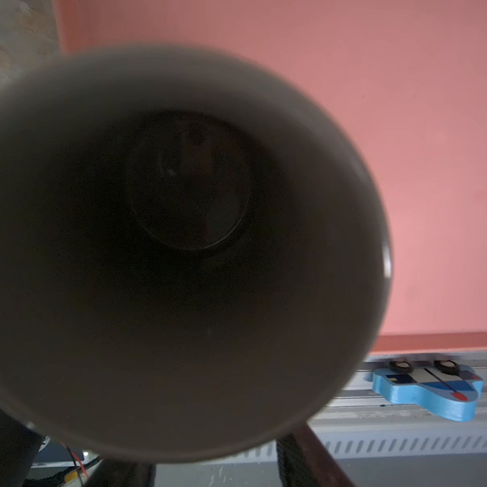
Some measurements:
Find the offset of the pink tray seen at column 470, row 93 from the fingertip point, expressed in the gripper frame. -> Right 12.8 cm / up 9.4 cm / forward 9.7 cm
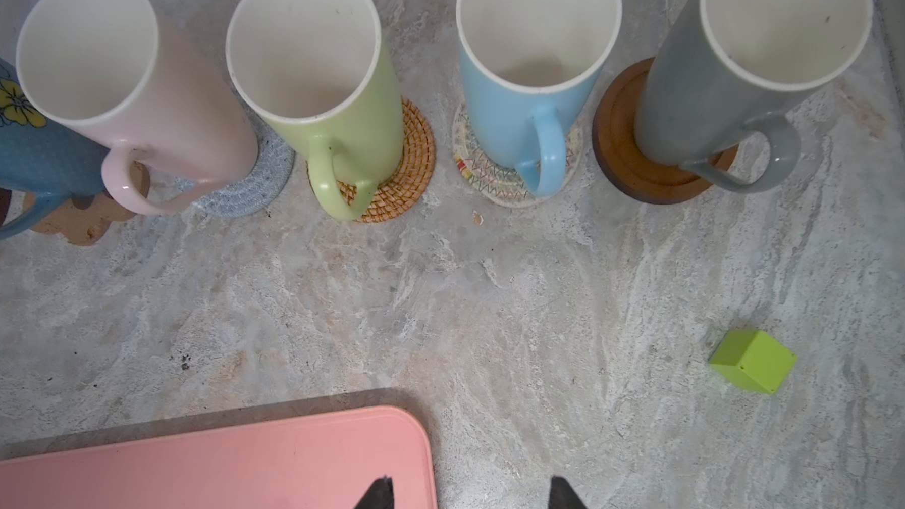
Find the offset of the flowered blue mug seen at column 67, row 162 from the fingertip point, expressed in the gripper frame. -> Left 30.2 cm / up 6.0 cm / forward 20.8 cm
